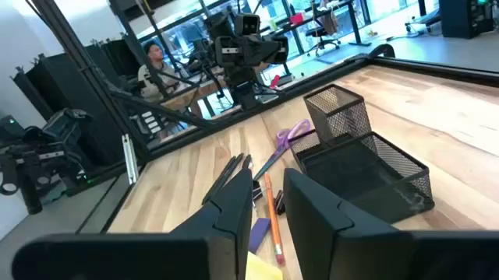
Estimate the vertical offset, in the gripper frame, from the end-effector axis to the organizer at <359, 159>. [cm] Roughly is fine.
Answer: 9 down
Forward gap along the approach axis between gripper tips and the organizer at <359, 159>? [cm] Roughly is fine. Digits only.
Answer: 22
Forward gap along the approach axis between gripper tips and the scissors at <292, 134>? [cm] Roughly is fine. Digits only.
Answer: 41
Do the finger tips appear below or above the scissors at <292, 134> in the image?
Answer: Below.
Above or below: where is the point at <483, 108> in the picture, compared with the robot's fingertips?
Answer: Above.
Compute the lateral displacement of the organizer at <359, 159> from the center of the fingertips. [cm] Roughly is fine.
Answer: 14 to the right
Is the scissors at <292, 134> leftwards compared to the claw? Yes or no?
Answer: No.
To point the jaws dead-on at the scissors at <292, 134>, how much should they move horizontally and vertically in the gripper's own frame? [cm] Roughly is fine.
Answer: 8 to the right / 12 down
